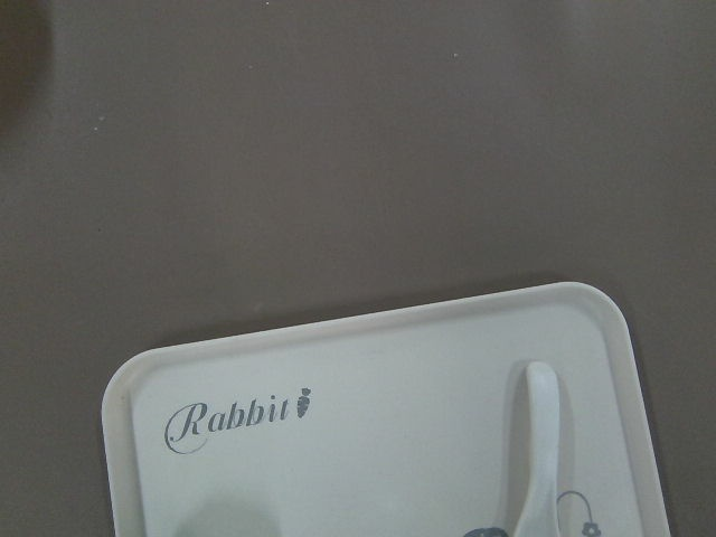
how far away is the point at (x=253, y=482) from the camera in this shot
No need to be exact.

Somewhere near 30 cm.

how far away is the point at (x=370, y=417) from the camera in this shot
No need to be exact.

Somewhere near 31 cm.

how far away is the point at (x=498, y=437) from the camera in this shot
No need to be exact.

Somewhere near 31 cm.

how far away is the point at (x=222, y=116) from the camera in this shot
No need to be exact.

Somewhere near 32 cm.

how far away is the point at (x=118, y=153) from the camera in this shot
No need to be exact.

Somewhere near 32 cm.

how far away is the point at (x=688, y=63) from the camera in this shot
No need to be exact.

Somewhere near 34 cm.

